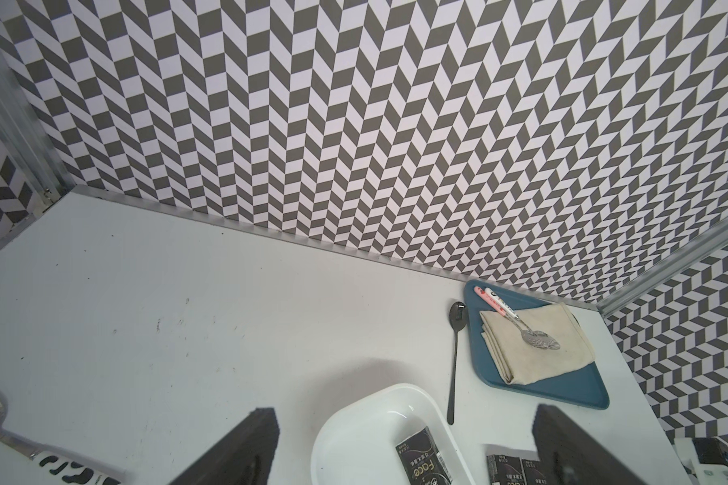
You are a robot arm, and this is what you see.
What lateral offset separates the silver spoon at (71, 467) from the gripper's fingertips? For the silver spoon at (71, 467): 299 mm to the left.
Determine if the end effector, advanced 40 mm along its pointing direction, would still be short of the silver spoon at (71, 467). Yes.
